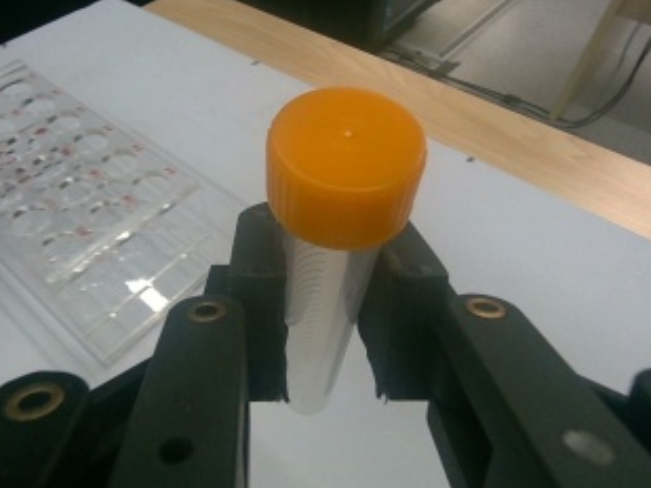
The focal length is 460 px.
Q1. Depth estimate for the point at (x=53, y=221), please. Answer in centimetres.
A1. around 18.6 cm

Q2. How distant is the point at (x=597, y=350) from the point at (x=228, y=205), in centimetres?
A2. around 22.1 cm

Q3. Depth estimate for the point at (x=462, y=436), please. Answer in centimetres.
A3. around 6.9 cm

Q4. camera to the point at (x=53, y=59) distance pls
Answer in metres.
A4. around 0.383 m

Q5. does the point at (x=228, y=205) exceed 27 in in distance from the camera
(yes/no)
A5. no

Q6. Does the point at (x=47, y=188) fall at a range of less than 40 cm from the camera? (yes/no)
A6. yes

